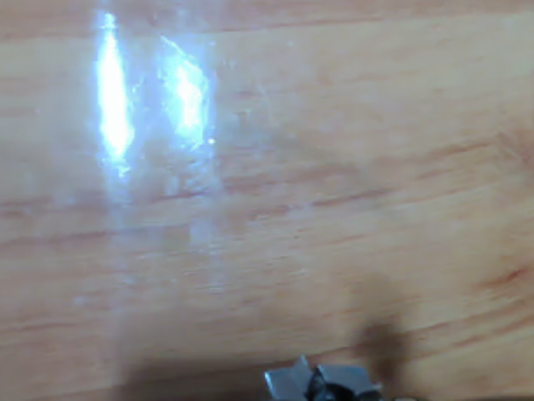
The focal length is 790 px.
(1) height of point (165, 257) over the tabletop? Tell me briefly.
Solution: Relative to the tabletop, the height of point (165, 257) is 0 inches.
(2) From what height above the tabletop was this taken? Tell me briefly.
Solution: The camera is 16 inches above the tabletop.
